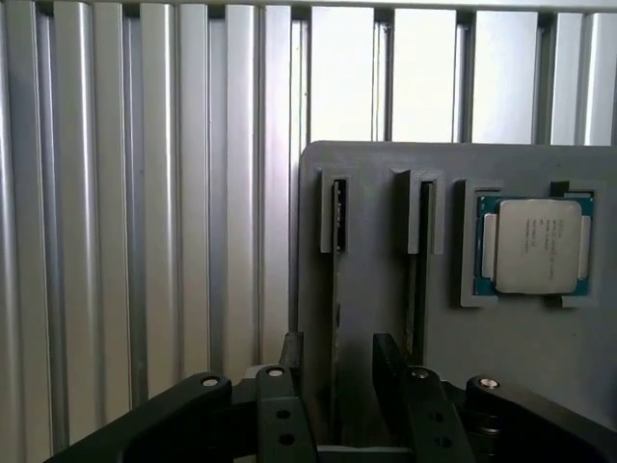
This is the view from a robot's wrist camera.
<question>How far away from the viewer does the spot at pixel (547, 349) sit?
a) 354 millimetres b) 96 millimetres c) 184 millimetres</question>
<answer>c</answer>
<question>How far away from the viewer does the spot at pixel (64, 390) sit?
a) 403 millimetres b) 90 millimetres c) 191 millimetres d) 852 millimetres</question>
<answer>c</answer>
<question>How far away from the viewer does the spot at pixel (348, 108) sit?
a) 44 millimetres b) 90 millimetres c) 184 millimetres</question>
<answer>c</answer>
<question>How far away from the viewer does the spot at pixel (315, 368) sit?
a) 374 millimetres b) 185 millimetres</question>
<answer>b</answer>
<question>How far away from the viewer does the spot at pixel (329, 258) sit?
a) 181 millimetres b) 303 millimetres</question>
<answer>a</answer>
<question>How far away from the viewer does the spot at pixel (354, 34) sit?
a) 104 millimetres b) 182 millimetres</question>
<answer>b</answer>
